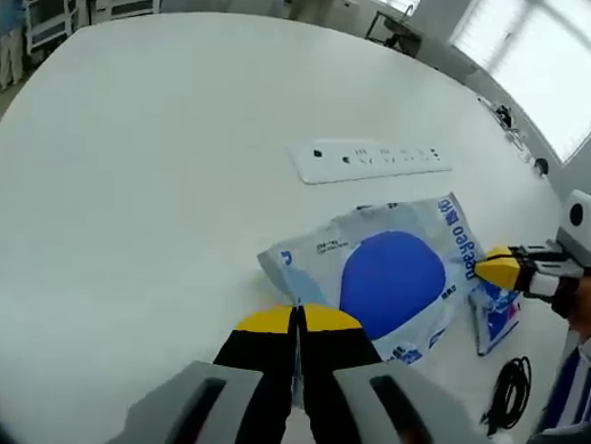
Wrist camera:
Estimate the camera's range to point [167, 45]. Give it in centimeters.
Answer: The camera sees point [167, 45] at a depth of 29.7 centimeters.
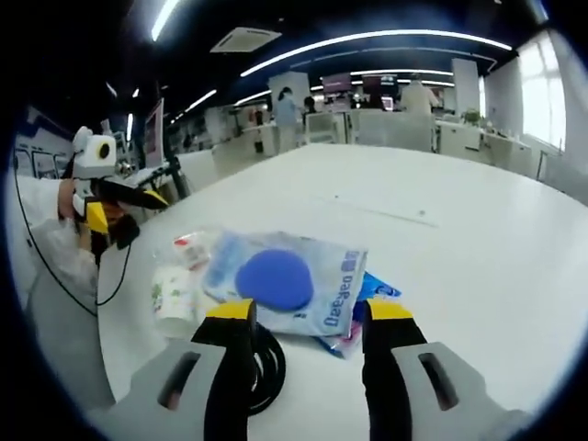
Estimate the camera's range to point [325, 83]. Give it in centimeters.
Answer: The camera sees point [325, 83] at a depth of 300.0 centimeters.
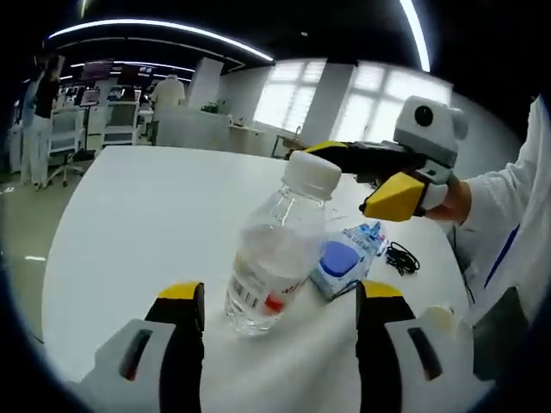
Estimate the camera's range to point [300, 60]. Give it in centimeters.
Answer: The camera sees point [300, 60] at a depth of 314.5 centimeters.
